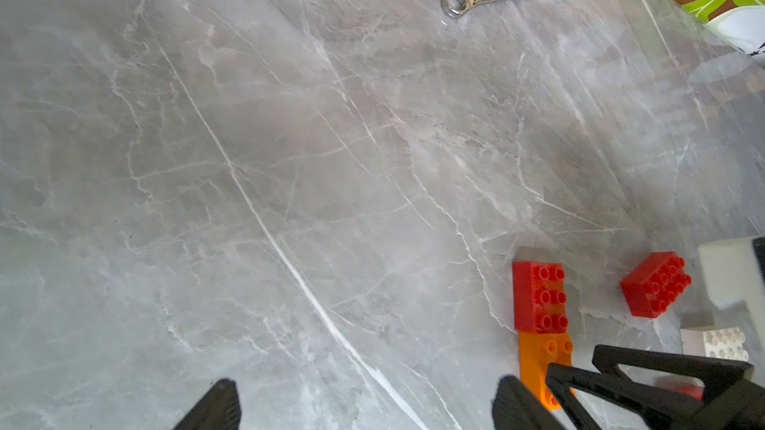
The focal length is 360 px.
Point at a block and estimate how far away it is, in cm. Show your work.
Pixel: (653, 286)
Endpoints: (629, 309), (683, 259)
Size in pixels = √((683 - 629)² + (309 - 259)²) = 74 px
Actual size ≈ 6.7 cm
Distance = focal length × actual size / size in pixels = 360 × 6.7 / 74 = 32.6 cm
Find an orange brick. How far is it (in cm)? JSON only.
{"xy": [543, 349], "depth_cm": 25.5}
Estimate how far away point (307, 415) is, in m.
0.21
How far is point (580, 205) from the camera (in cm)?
32.4
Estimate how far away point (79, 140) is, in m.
0.19
